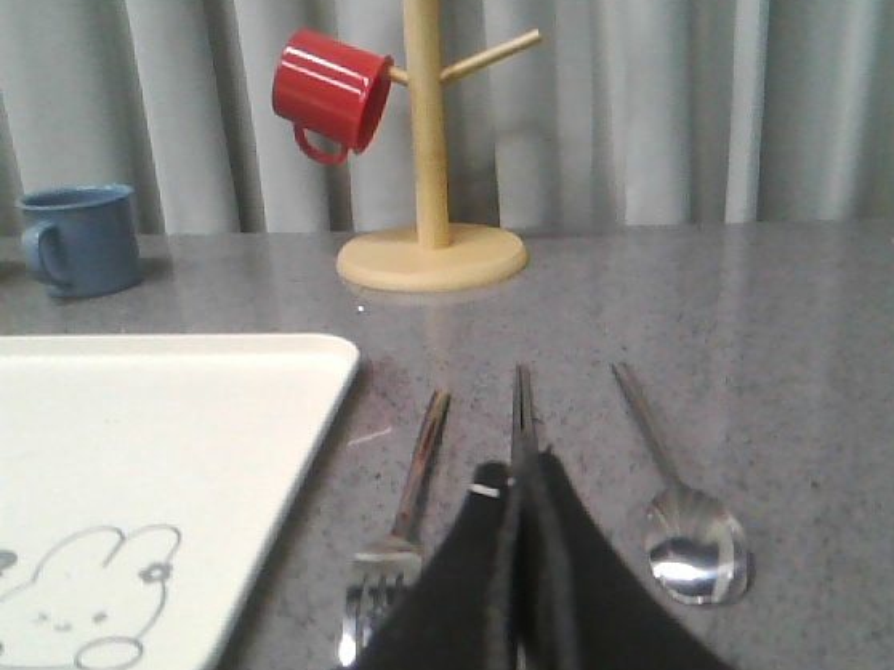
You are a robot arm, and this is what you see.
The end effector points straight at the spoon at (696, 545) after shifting 6.4 cm right and 11.2 cm down.
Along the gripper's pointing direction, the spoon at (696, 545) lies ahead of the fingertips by 14.0 cm.
